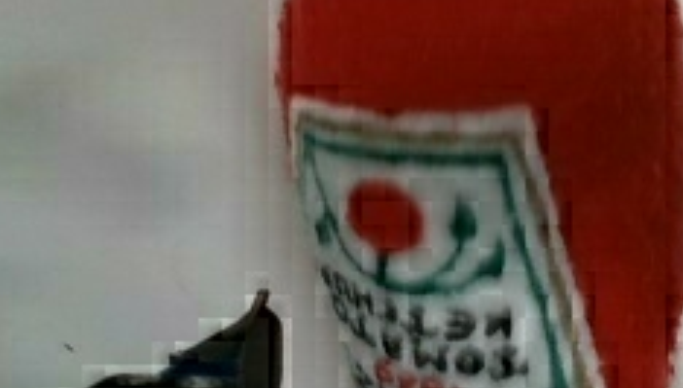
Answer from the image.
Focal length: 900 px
Q: I'm trying to figure out if the spot at <558, 371> or the spot at <62, 126> is closer to the camera. Which?
A: the spot at <558, 371>
Q: Does the spot at <182, 97> appear closer to the camera than the spot at <246, 377> in this picture? Answer yes or no.
A: no
Q: Estimate how far the spot at <182, 97> lies from the spot at <74, 88> in the physical scene.
A: 2.3 cm
Q: Is the spot at <188, 68> further back in the scene than the spot at <512, 24>? Answer yes or no.
A: yes
Q: What is the distance between the camera and the spot at <74, 88>?
A: 18.8 cm
Q: Using depth, how far is the spot at <246, 377> from the spot at <512, 24>?
A: 6.6 cm
